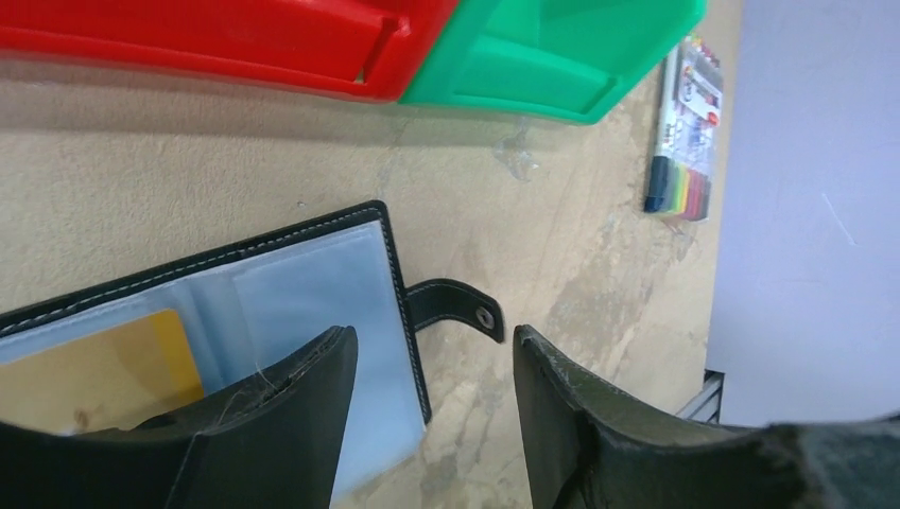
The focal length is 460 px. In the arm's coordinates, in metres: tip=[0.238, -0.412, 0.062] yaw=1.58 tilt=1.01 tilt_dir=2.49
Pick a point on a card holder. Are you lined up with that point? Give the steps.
Card holder: at (308, 278)
Spot straight below the gripper: (378, 320)
Offset right in the image ≈ -0.027 m
Offset up in the image ≈ 0.018 m
Image right, in the arm's axes = (cos(yaw), sin(yaw)) = (cos(1.58), sin(1.58)) = (-0.009, 1.000)
Image up, in the arm's axes = (-sin(yaw), cos(yaw)) = (-1.000, -0.009)
Move = offset right × image right + offset up × image up = -0.027 × (-0.009, 1.000) + 0.018 × (-1.000, -0.009) = (-0.018, -0.027) m
New position = tip + move = (0.238, -0.412) + (-0.018, -0.027) = (0.220, -0.439) m
Length of the move = √((-0.018)² + (-0.027)²) = 0.032 m
Lined up (within 0.02 m)? 0.032 ≥ 0.02, so no
